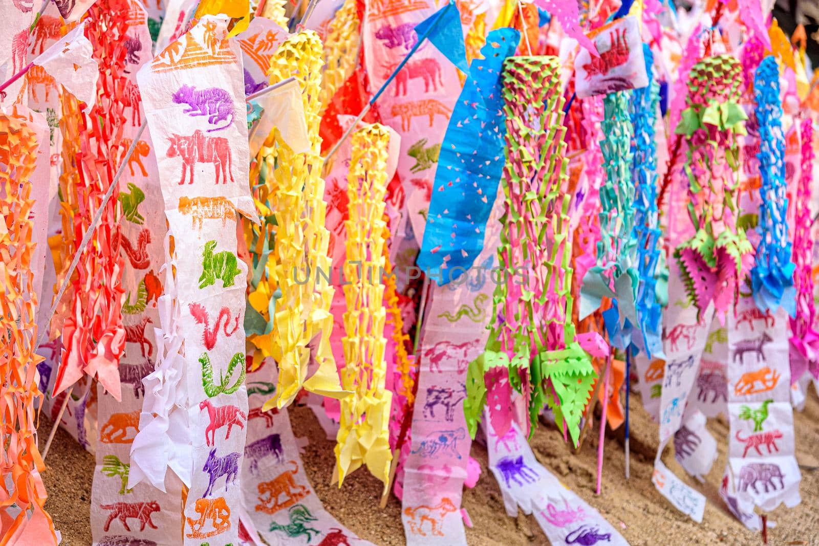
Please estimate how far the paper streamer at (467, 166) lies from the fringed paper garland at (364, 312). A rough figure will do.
~0.2 m

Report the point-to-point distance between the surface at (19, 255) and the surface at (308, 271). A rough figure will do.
~0.3 m

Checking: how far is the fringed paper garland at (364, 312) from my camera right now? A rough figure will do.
~1.4 m

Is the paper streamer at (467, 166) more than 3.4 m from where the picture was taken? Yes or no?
No

